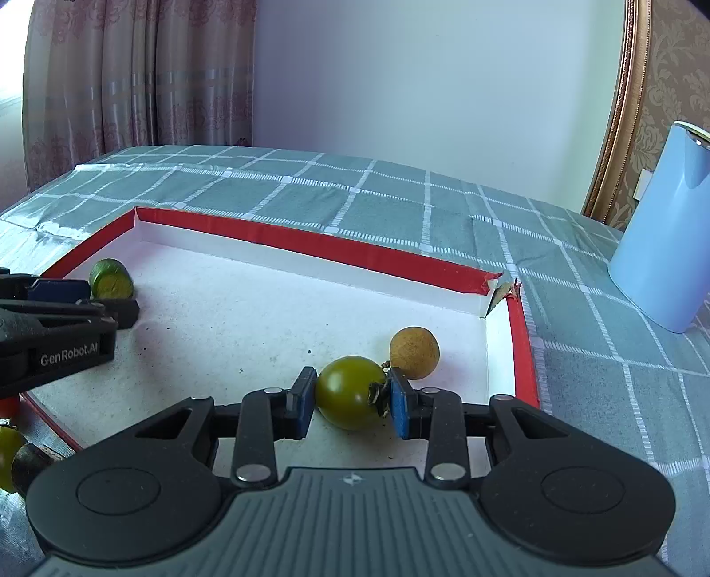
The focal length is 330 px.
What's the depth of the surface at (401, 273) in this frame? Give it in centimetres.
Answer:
about 23.0 centimetres
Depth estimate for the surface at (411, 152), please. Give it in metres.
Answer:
about 0.990 metres
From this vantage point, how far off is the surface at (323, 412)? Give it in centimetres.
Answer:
about 13.1 centimetres
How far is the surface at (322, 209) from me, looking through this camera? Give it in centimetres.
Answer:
about 35.3 centimetres
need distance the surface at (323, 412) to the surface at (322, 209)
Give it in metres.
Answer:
about 0.264 metres
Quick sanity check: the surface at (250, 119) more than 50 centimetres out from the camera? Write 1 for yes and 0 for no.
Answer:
1
